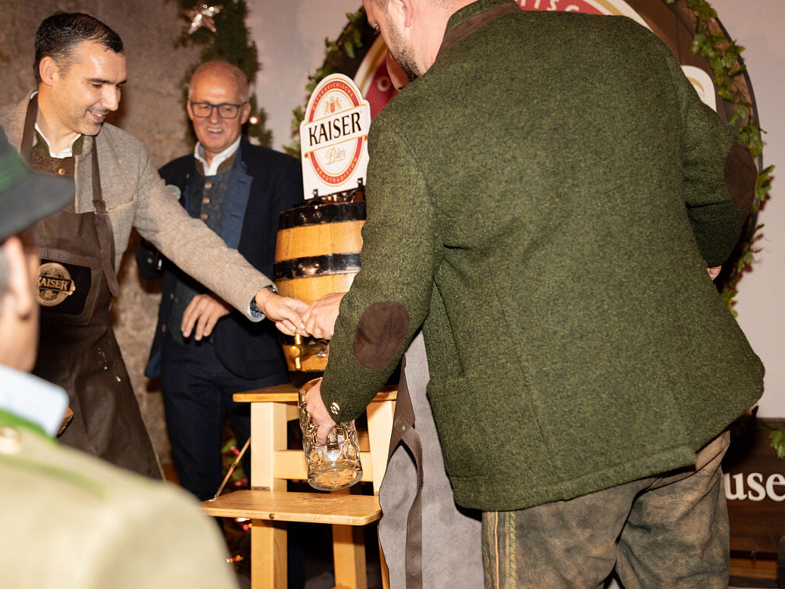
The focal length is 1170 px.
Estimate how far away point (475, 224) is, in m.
1.783
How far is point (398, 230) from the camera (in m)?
1.806
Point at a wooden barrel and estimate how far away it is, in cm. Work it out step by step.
Position in the image: (317, 262)
Edge pixels: (297, 369), (328, 202)
Size in the image = √((328 - 297)² + (369 - 202)²) = 170 px
True size ≈ 33.7 cm
Depth = focal length · true size / size in the image = 1170 · 33.7 / 170 = 231.9 cm
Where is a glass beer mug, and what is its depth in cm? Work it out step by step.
Position in the image: (332, 454)
Edge pixels: (303, 384), (345, 487)
Size in the image = √((345 - 303)² + (487 - 384)²) = 111 px
True size ≈ 21.3 cm
Depth = focal length · true size / size in the image = 1170 · 21.3 / 111 = 224.5 cm
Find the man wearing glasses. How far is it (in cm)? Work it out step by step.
Position in the image: (192, 308)
Edge pixels: (199, 498), (232, 65)
Size in the image = √((232 - 199)² + (498 - 65)²) = 434 px
True size ≈ 113.3 cm
Depth = focal length · true size / size in the image = 1170 · 113.3 / 434 = 305.4 cm
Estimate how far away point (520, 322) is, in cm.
176.7
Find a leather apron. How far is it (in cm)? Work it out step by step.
Position in the image: (86, 325)
Edge pixels: (33, 96), (114, 462)
Size in the image = √((114 - 33)² + (462 - 96)²) = 375 px
True size ≈ 79.5 cm
Depth = focal length · true size / size in the image = 1170 · 79.5 / 375 = 248.0 cm
